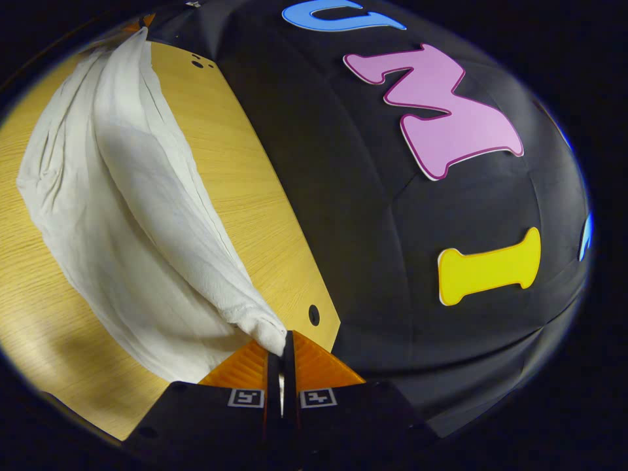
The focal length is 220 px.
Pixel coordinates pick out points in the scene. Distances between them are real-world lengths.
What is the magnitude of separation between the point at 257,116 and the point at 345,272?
510 mm

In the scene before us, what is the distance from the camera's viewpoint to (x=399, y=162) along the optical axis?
0.363m

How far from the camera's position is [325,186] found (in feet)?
1.493

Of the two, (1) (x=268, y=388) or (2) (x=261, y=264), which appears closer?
(1) (x=268, y=388)

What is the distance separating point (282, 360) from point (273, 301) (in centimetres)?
26.5

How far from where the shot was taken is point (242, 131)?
0.456 meters

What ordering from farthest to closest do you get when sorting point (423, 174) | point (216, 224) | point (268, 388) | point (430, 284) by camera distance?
point (430, 284) → point (423, 174) → point (216, 224) → point (268, 388)

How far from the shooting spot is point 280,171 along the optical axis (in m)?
0.492

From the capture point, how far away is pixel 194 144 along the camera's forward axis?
0.957ft

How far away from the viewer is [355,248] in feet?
1.617

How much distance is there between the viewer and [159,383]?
106 mm

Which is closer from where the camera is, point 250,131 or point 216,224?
point 216,224

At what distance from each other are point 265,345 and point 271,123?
50.9cm

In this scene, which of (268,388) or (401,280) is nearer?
(268,388)

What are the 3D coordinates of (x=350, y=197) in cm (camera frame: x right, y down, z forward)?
(8.1, -9.3, 44.1)

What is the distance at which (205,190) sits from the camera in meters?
0.278

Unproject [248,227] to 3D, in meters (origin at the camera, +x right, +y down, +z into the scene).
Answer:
(-0.115, -0.015, 0.355)

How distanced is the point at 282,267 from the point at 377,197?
255 millimetres

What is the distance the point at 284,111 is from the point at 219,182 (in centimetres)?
25.8

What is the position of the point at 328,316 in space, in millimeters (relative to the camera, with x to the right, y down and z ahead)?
(46, 252, 541)

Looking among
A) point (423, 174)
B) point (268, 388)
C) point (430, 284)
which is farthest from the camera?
point (430, 284)

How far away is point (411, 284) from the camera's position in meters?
0.461

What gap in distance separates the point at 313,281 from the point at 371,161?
350mm
